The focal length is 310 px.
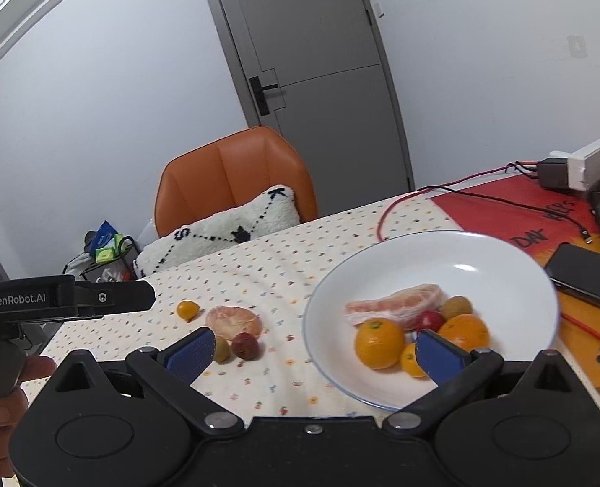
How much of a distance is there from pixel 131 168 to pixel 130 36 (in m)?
0.871

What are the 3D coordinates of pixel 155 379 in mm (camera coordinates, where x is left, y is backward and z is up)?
(37, -69, -34)

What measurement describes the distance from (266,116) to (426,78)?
90.3 centimetres

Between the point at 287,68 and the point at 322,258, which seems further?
the point at 287,68

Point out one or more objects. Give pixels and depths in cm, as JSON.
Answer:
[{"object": "white plate", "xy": [527, 273], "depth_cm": 21.2}]

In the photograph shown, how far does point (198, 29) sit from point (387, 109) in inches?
48.28

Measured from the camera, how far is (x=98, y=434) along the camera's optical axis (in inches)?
1.69

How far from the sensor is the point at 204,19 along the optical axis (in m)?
1.413

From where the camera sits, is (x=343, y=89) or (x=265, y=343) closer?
(x=265, y=343)

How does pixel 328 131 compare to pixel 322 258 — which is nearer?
pixel 322 258

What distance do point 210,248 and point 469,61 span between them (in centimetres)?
104.9

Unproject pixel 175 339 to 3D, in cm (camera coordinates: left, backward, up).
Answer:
(15.1, -34.2, -11.3)

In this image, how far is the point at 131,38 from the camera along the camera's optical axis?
1.399 m

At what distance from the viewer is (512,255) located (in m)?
0.233

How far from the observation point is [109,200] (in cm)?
182.5

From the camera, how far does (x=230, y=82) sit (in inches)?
63.07

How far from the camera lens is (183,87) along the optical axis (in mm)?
1584

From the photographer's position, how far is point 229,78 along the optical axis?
62.58 inches
